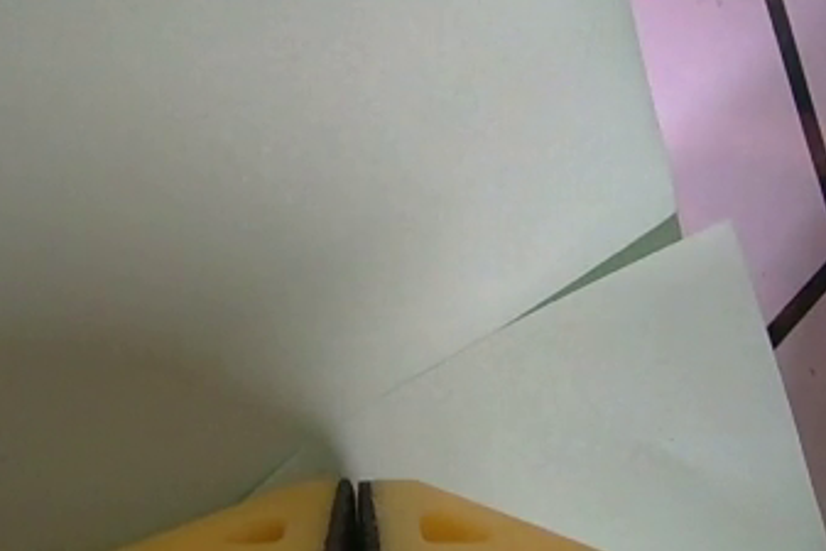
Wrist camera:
To reach the paper near (621, 419), the hand has to go right.
